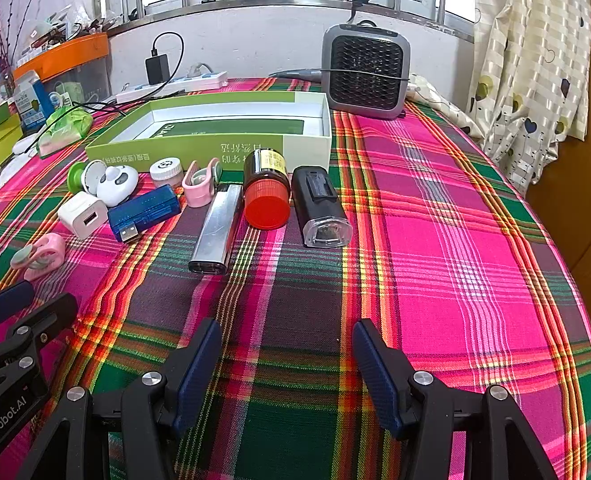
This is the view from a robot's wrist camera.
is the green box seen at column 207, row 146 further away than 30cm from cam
no
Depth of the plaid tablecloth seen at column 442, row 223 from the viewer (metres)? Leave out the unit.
0.184
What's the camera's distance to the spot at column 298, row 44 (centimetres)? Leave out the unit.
57.7
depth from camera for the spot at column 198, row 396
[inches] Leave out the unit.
3.0
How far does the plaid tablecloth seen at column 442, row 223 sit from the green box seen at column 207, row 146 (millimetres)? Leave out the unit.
192
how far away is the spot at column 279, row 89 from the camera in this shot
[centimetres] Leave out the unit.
45.5
